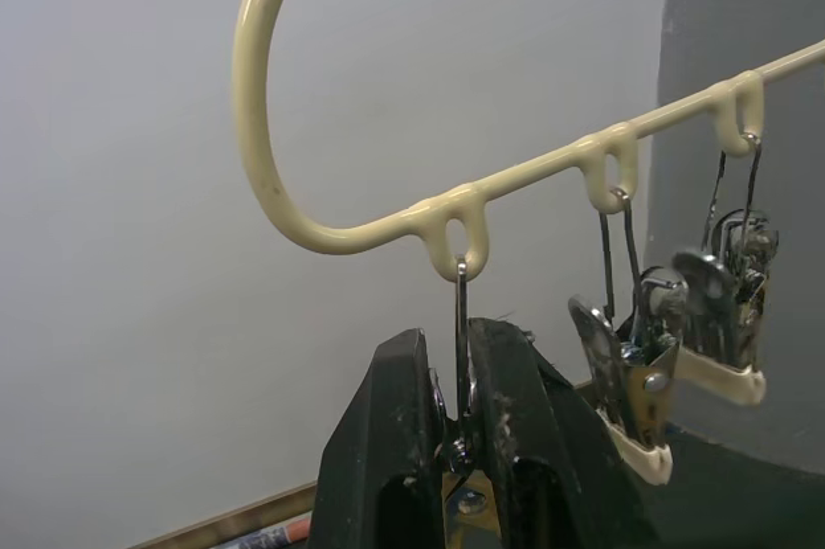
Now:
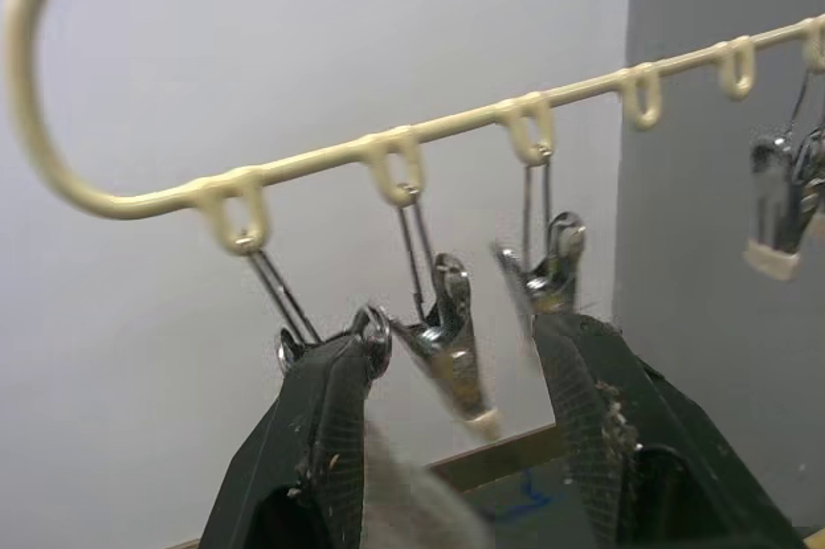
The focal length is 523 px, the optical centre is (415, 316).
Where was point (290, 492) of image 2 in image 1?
on the gripper
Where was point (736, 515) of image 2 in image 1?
on the gripper
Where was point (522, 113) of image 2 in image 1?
moved
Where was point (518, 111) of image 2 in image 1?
moved
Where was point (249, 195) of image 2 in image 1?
moved
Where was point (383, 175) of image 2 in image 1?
moved
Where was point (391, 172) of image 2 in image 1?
moved
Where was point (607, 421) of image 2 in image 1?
on the gripper
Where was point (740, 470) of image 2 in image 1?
on the gripper
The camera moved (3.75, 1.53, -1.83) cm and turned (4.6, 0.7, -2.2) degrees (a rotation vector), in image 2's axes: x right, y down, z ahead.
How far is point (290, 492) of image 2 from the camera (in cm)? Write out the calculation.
Match in image 1: it moves with the camera, so can't triangulate
Estimated depth ≈ 6.5 cm
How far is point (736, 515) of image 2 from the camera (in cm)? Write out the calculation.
Match in image 1: it moves with the camera, so can't triangulate
Estimated depth ≈ 6.0 cm
